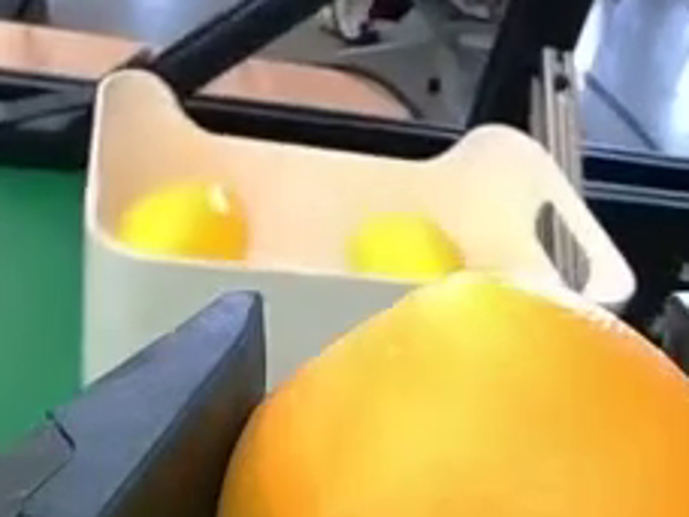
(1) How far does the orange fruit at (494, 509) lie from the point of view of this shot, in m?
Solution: 0.070 meters
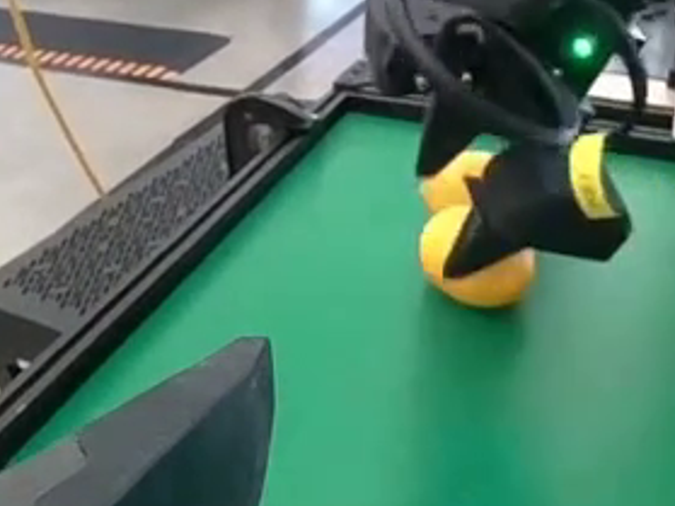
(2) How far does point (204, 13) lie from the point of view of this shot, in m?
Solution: 3.644 meters
